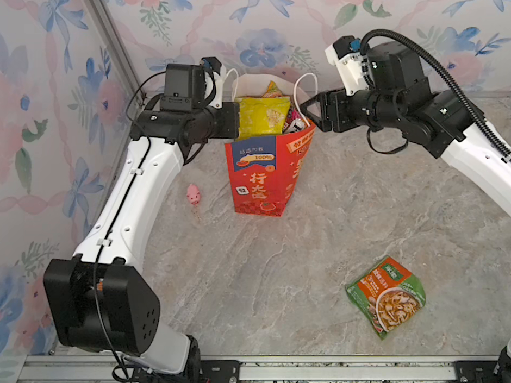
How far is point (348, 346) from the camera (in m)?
0.799
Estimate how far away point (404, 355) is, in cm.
79.1
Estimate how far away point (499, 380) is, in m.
0.733
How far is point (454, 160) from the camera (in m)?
0.526
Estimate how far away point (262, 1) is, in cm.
103.3
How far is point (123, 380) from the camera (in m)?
0.746
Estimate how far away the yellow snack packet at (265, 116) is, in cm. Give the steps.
Edge pixels: (265, 96), (265, 137)
True size ≈ 8.8 cm
Size in pixels = 137 - 96 = 41 px
Focal length ≈ 410 px
Distance = focal length × true size / size in pixels = 410 × 8.8 / 41 = 88.0 cm
